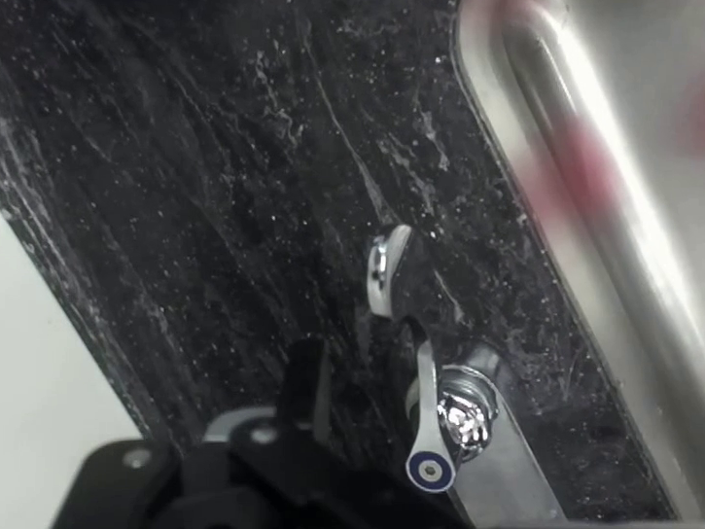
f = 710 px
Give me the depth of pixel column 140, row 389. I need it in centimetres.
24.6 centimetres
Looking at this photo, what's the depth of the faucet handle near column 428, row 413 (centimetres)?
24.9 centimetres
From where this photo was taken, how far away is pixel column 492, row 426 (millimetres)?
308 millimetres
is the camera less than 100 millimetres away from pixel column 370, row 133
no
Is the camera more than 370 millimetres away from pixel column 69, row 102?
no
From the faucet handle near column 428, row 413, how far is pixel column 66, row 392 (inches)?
4.7 inches
